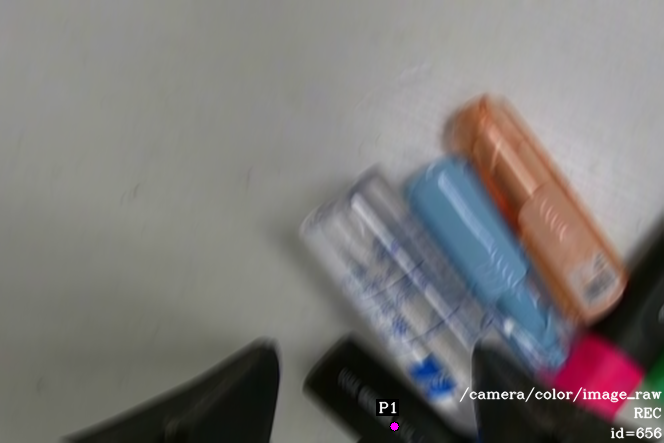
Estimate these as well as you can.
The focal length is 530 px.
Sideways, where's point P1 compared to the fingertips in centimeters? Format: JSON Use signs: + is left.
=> {"left_cm": -0.6}
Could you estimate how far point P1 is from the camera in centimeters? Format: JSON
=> {"answer_cm": 17.2}
